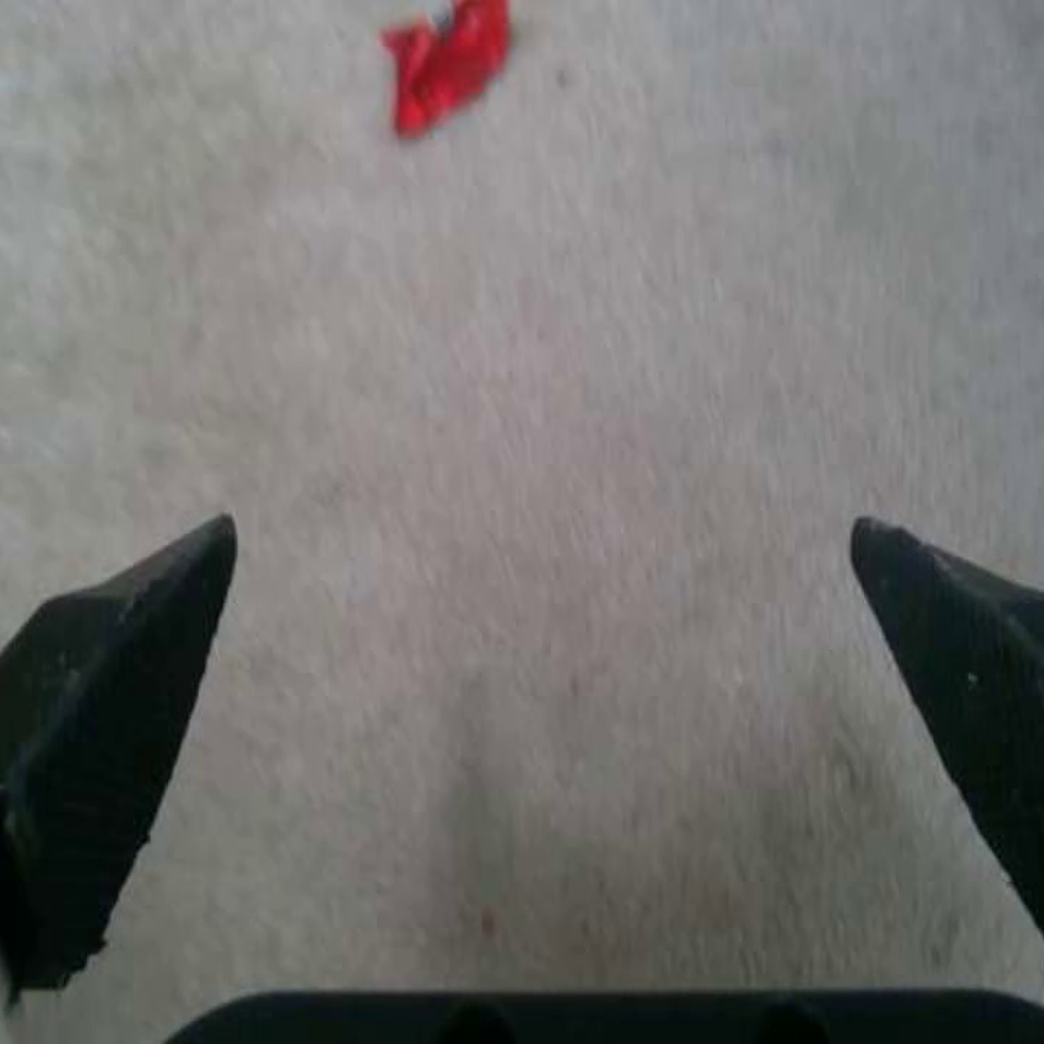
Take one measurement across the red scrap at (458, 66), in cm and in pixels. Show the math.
Physical size ≈ 5.5 cm
Endpoints: (393, 74), (503, 61)
Size in the image = √((503 − 393)² + (74 − 61)²) = 111 px
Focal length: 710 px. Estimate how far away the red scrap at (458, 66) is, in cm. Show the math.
Distance = focal length × physical size / size in the image = 710 × 5.5 / 111 = 35.2 cm
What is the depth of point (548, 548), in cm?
23.8
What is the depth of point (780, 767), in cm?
20.6
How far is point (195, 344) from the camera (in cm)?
27.8
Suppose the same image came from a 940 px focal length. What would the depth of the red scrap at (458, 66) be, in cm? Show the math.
Distance = focal length × physical size / size in the image = 940 × 5.5 / 111 = 46.6 cm
